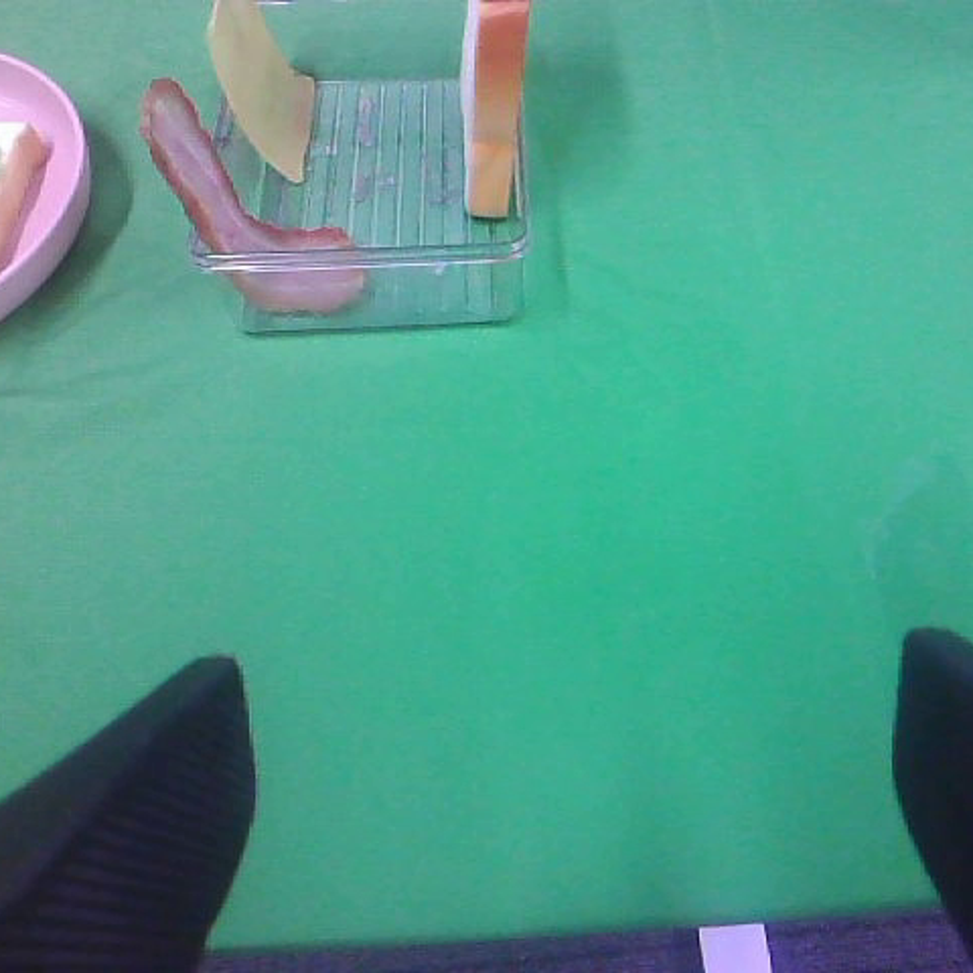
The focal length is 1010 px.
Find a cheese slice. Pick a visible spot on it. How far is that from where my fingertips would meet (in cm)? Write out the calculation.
Where the fingertips would meet: at (558, 712), depth: about 12.0 cm
Cheese slice: at (491, 45), depth: about 39.3 cm
Forward = object depth - fingertip depth = 39.3 - 12.0 = 27.3 cm
Right of the fingertips: about -2.5 cm
Down from the fingertips: about -18.7 cm
Distance = sqrt(forward^2 + right^2 + down^2) = sqrt(27.3^2 + (-2.5)^2 + (-18.7)^2) = 33.2 cm
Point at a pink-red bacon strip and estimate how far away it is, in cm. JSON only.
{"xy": [185, 157], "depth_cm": 39.1}
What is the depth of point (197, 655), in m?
0.355
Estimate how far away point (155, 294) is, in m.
0.450
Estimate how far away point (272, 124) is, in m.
0.479
